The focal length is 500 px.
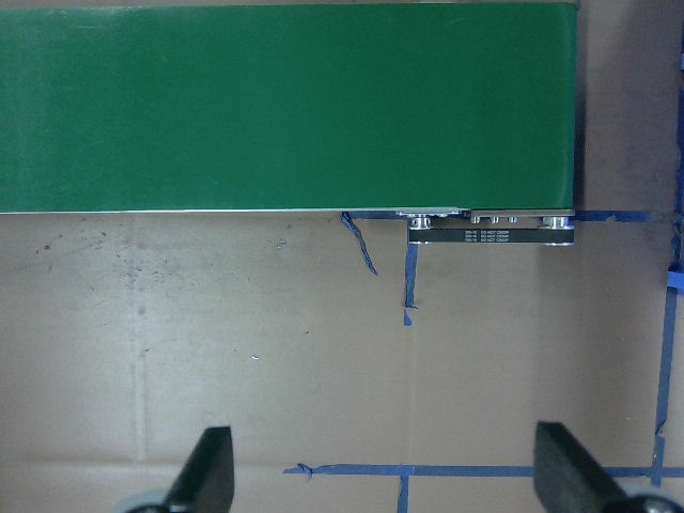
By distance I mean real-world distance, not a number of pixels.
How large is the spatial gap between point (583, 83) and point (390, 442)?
1.200ft

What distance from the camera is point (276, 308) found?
45.3 cm

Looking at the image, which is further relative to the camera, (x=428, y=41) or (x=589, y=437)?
(x=589, y=437)

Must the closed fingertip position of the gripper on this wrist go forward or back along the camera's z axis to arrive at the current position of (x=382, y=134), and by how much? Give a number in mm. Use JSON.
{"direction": "forward", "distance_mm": 211}

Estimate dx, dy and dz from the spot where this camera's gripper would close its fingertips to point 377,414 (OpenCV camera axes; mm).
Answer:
(19, 89, 301)

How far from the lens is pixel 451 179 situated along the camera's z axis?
1.222 ft

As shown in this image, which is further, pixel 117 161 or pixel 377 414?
pixel 377 414

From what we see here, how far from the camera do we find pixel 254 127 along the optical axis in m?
0.371

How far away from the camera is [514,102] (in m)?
0.369

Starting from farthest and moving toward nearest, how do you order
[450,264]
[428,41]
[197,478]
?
[450,264]
[428,41]
[197,478]

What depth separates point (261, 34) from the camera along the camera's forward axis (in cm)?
36.5

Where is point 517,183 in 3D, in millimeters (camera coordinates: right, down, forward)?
(130, -55, 372)

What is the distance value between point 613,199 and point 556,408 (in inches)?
7.79

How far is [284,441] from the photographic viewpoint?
46.4 cm

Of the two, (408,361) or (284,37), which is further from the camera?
(408,361)

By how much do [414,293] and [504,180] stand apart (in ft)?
0.436

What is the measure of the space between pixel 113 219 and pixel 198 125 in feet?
0.458

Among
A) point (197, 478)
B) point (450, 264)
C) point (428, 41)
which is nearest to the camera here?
point (197, 478)

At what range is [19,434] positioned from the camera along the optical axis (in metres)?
0.466

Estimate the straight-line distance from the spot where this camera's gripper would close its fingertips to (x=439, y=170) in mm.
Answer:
252

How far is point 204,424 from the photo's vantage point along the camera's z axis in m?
0.464

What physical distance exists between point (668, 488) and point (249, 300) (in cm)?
43.2

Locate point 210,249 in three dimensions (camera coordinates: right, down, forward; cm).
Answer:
(-12.1, -0.6, 44.9)

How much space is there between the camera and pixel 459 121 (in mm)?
370

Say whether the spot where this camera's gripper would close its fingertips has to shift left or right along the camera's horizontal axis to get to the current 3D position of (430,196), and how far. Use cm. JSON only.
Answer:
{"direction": "right", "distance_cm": 5.3}

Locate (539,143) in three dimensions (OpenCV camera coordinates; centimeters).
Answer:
(14.5, -8.4, 37.1)

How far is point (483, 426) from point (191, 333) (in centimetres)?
28.3
